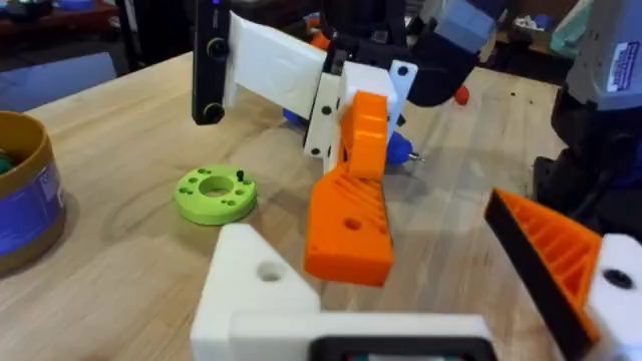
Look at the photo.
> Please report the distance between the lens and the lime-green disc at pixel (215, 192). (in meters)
0.429 meters.
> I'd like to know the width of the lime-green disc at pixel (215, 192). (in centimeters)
I'd estimate 8.7 centimeters.
